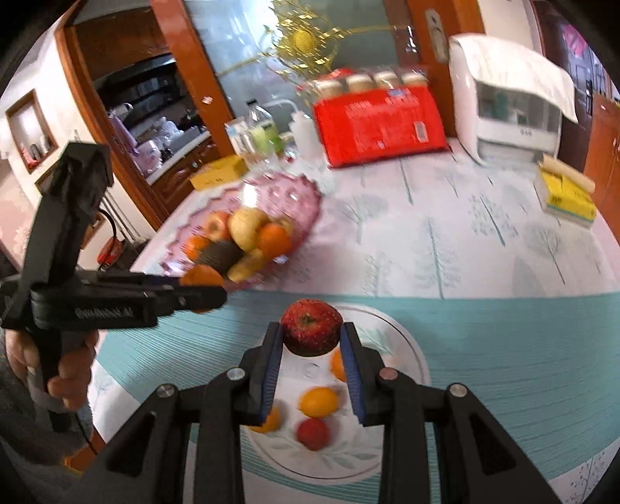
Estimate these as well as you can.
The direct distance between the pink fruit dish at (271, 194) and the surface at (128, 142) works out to 1.23 metres.
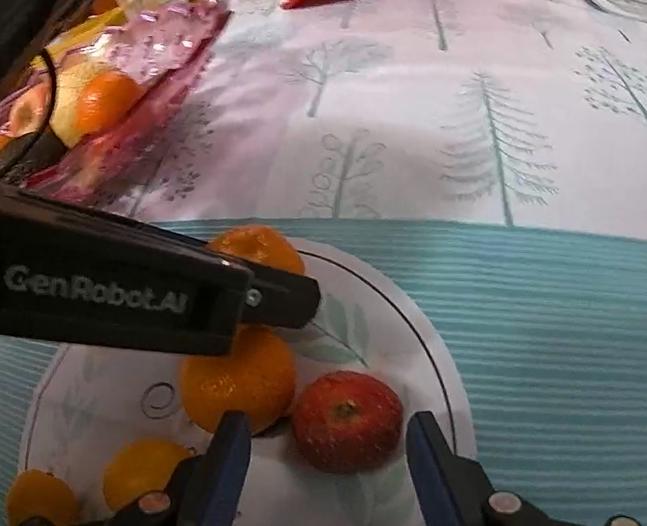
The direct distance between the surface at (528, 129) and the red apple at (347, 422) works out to 0.19 metres.
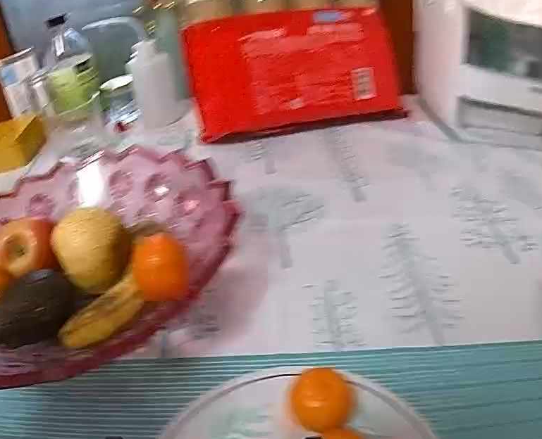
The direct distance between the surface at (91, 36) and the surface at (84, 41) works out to 0.06 metres.
